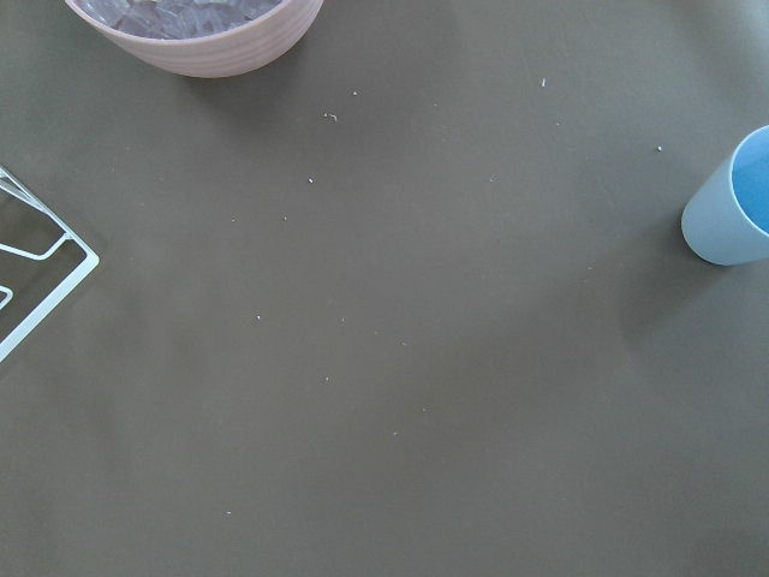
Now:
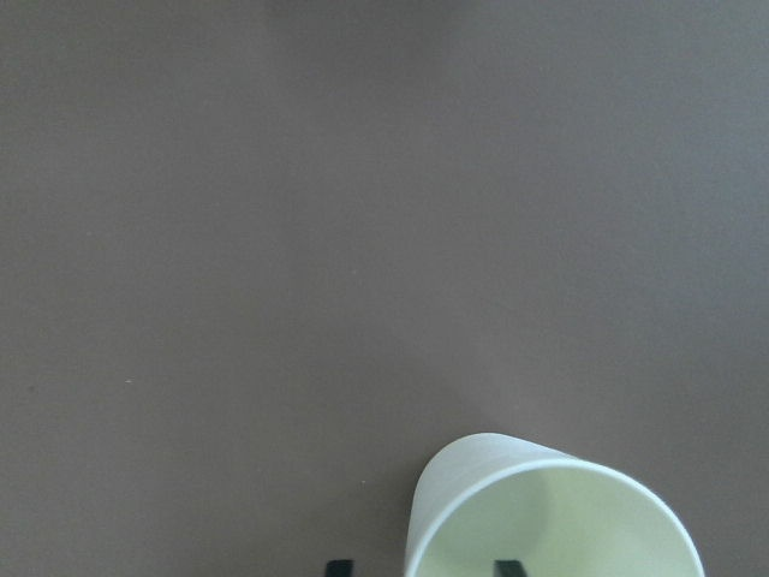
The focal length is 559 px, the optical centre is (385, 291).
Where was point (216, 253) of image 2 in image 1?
[639, 498]
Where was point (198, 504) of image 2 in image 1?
out of view
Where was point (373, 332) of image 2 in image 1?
[745, 533]
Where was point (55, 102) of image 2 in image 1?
[522, 422]
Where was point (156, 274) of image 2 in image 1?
[607, 518]
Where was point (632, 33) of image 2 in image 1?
out of view
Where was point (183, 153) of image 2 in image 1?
[603, 440]
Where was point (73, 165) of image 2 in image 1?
[542, 458]
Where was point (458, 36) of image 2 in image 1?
[742, 340]
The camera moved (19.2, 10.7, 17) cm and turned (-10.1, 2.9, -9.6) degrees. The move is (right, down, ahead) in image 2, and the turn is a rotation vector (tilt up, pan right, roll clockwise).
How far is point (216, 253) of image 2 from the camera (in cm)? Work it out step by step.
Same point in image 1: (639, 498)
Lens distortion: small
Corrected for the turn = (639, 498) rotated by (10.1, -2.9, 9.6) degrees = (566, 423)
Parallax in x = 566 - 216 = 350 px
Pixels from centre = 566 - 385 = 181 px
Depth = (focal length * move right - pixels from centre * move ahead) / parallax = (559 * 19.2 - 181 * 17) / 350 = (10732.8 - 3077) / 350 = 7655.8 / 350 = 21.9 cm
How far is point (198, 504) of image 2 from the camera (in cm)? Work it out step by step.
Same point in image 1: out of view, so can't triangulate
Depth by eye: about 21.5 cm
